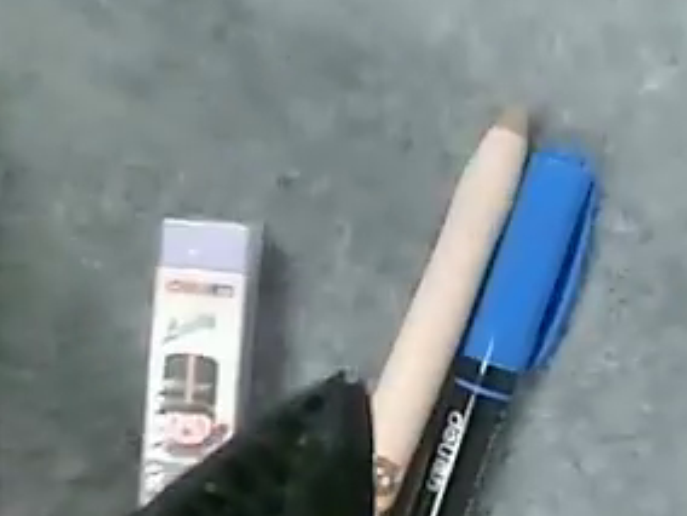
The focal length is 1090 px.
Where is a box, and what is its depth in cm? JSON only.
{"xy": [209, 260], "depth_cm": 19.3}
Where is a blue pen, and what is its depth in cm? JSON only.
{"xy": [514, 333], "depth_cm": 20.1}
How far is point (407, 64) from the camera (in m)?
0.207
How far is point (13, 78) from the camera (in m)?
0.209
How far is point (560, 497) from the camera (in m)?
0.208
